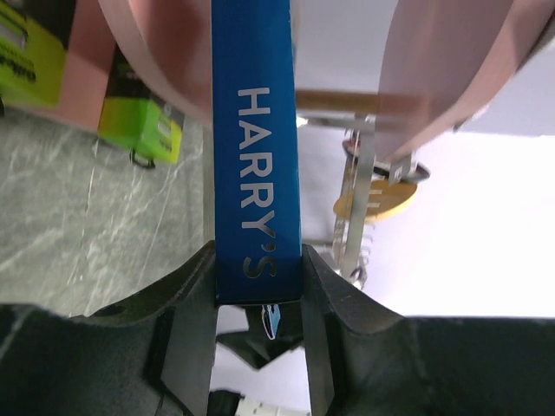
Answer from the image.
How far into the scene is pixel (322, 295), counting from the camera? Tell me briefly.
Approximately 0.089 meters.
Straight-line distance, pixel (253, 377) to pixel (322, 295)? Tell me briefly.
My estimate is 1.054 meters.
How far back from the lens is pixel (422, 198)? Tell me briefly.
I'd say 0.987 meters.
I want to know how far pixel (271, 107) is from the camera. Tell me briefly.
About 0.131 meters.
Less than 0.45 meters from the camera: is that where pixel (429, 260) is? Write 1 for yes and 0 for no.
0
